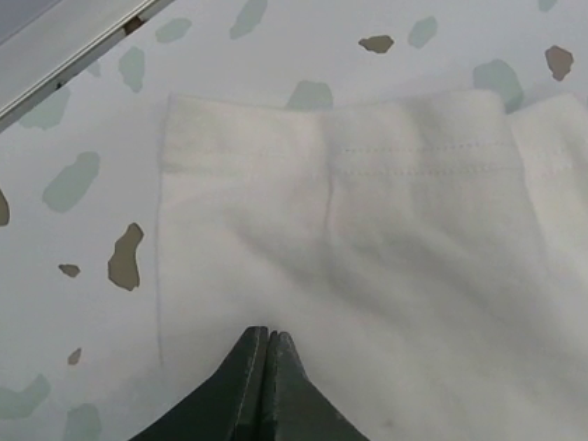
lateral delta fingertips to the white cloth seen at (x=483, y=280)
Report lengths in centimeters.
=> right: 6.1 centimeters
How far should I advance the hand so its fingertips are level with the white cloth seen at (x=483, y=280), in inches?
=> around 0.6 inches
